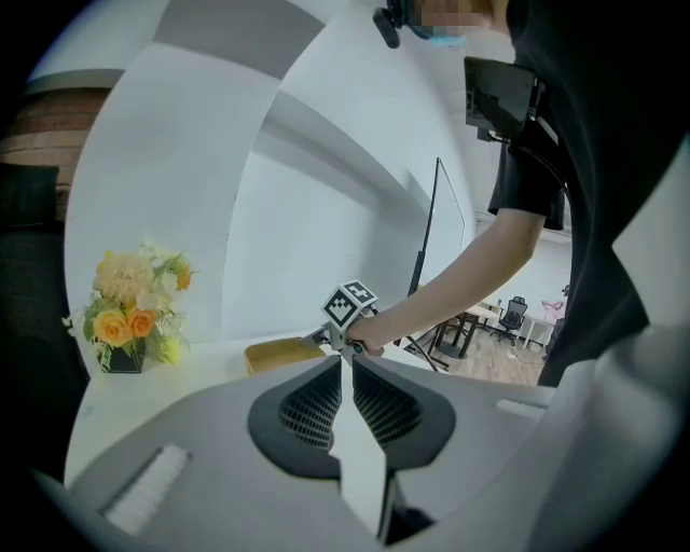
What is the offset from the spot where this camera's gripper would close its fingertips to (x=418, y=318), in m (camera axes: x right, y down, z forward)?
(0.119, 0.022, 0.152)

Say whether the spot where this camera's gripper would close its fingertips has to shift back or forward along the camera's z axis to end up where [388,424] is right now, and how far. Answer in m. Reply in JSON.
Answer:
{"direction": "back", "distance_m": 0.047}

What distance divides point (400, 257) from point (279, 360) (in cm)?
112.1

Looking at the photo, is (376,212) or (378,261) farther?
(378,261)

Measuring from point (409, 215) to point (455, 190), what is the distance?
1.11m

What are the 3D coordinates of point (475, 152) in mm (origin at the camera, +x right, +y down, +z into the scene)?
(1978, -1862, 1708)

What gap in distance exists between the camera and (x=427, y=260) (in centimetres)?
84.3

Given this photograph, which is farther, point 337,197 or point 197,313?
point 337,197

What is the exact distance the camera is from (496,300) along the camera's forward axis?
3.22 meters

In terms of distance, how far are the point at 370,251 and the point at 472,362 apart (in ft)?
7.37

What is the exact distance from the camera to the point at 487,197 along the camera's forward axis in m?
2.63

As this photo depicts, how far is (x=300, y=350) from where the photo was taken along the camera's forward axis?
1.187 feet

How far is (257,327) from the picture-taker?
1.936 ft

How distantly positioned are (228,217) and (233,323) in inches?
16.11

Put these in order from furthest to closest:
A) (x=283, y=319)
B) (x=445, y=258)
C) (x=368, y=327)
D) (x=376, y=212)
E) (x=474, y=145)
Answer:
1. (x=474, y=145)
2. (x=445, y=258)
3. (x=376, y=212)
4. (x=283, y=319)
5. (x=368, y=327)

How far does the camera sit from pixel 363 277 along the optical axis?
973 mm

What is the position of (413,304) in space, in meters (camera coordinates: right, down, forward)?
(0.119, 0.052, 0.270)

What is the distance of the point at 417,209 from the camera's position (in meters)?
1.05

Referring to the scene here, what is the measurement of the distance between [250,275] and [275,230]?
189 mm

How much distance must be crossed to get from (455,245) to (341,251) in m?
1.20

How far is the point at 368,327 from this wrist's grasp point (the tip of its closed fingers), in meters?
0.18

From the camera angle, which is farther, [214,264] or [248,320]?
[248,320]

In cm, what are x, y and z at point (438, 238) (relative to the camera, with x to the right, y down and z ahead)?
(57.6, -22.6, 91.7)

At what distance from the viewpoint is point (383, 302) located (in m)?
1.20

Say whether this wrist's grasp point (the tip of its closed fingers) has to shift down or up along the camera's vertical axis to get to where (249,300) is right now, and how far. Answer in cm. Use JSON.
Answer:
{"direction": "down", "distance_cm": 4.1}

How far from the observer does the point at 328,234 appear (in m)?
0.73

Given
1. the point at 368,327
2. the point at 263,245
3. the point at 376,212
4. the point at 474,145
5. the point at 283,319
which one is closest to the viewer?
the point at 368,327
